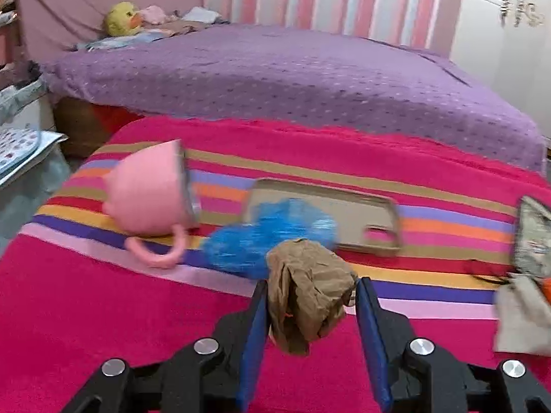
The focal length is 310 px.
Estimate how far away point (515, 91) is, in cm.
200.6
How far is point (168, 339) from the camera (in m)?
0.180
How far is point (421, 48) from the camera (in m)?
2.466
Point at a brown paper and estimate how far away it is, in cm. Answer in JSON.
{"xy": [311, 286], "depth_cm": 11.0}
